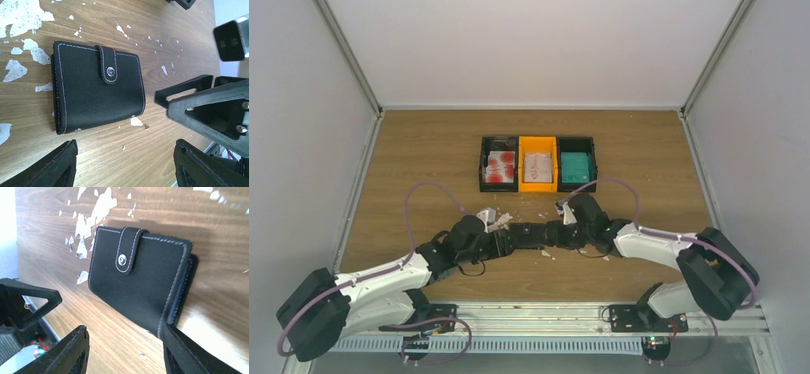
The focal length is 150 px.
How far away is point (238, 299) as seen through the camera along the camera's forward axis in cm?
9.3

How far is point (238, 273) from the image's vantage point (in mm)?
92

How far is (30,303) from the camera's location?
1.437 ft

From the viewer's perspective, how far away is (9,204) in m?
0.489

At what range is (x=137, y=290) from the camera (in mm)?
125

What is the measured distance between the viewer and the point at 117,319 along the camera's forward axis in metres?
0.175

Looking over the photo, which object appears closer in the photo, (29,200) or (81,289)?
(81,289)

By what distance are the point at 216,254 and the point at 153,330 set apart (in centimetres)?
6.9

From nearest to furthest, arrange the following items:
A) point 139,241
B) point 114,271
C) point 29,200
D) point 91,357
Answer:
point 139,241
point 114,271
point 91,357
point 29,200

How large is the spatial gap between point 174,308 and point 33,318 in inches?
6.39

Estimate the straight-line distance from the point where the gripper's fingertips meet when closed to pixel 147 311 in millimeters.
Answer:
30

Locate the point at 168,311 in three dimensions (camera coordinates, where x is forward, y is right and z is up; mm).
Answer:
(106, 30, -21)

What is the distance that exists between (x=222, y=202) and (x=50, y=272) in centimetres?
30.4

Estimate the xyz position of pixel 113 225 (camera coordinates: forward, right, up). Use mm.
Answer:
(165, -12, 60)

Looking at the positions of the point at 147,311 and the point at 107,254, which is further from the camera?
the point at 107,254

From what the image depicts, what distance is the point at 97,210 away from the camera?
0.183 metres

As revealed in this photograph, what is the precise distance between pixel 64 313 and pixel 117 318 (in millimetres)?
146

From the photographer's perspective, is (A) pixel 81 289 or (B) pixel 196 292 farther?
(A) pixel 81 289

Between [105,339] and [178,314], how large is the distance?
11.5 cm

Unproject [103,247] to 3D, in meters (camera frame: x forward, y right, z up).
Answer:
(0.155, -0.022, 0.034)

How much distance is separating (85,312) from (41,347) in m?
0.246

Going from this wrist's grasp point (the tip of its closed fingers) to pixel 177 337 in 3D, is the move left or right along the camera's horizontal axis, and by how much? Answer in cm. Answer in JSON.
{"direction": "right", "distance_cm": 2.6}

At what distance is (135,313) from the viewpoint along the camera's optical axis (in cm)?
12.8

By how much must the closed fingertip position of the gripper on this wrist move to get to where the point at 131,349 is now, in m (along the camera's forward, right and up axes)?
(0.068, 0.007, -0.041)

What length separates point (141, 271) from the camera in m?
0.121

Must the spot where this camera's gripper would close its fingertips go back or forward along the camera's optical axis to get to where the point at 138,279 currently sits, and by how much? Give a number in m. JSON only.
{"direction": "forward", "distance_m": 0.028}

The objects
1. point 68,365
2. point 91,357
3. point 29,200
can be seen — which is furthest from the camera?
point 29,200
